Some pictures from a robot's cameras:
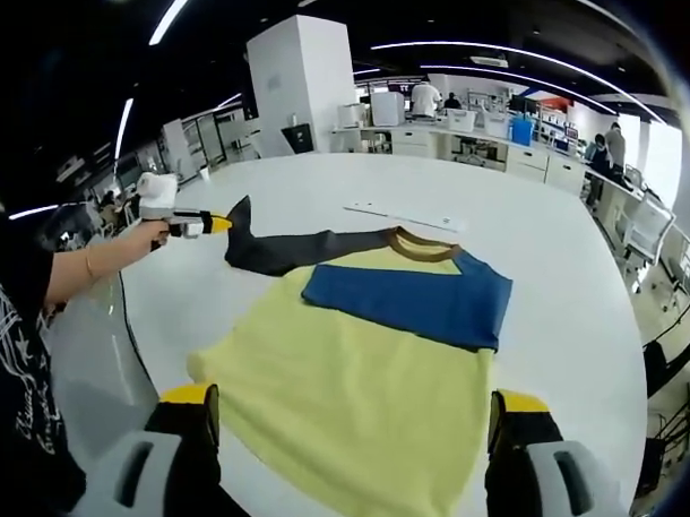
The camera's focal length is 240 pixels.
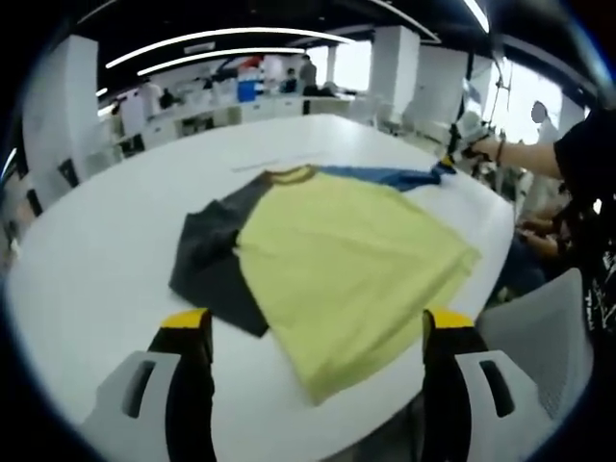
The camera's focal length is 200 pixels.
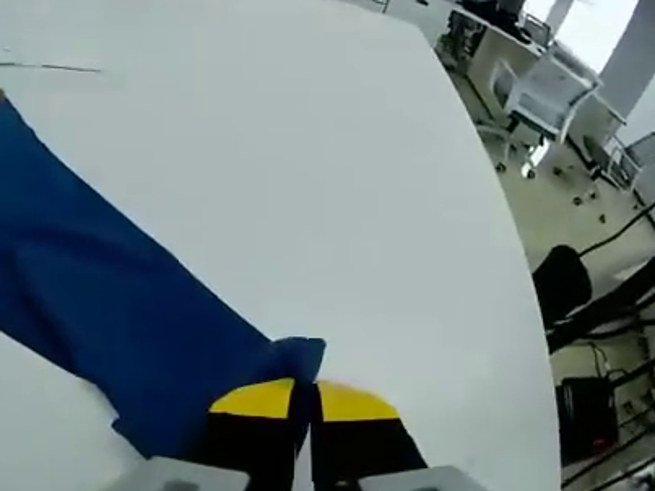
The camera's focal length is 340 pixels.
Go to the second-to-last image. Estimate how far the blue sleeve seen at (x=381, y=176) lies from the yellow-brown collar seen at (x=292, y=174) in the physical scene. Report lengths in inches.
Roughly 8.8 inches.
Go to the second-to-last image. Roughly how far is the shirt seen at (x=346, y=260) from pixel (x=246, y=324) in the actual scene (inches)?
That's roughly 6.2 inches.
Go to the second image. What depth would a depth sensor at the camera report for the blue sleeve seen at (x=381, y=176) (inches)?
Estimated at 19.2 inches.
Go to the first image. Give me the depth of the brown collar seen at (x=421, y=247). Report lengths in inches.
About 16.5 inches from the camera.
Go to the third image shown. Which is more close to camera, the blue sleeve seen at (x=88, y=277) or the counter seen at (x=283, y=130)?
The blue sleeve.
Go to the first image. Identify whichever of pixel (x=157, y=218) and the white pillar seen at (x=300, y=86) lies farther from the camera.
The white pillar seen at (x=300, y=86).
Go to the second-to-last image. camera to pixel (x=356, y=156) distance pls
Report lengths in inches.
23.5 inches.
